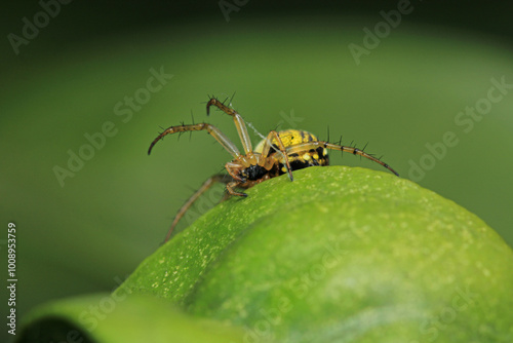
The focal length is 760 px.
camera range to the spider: 5.9 cm
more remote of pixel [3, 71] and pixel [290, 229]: Pixel [3, 71]
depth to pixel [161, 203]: 7.3 cm
